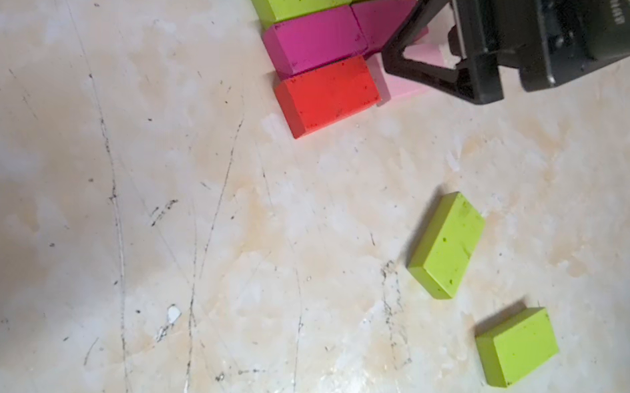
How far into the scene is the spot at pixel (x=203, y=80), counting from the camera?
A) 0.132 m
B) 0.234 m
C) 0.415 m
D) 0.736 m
B
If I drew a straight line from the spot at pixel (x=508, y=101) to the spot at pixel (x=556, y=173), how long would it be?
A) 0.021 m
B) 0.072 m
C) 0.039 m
B
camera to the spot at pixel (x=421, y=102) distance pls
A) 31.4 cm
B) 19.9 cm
A
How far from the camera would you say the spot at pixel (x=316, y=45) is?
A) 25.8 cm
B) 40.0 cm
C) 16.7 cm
A
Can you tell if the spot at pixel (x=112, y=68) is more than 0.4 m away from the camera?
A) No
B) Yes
A
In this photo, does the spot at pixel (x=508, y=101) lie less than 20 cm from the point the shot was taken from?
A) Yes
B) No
B
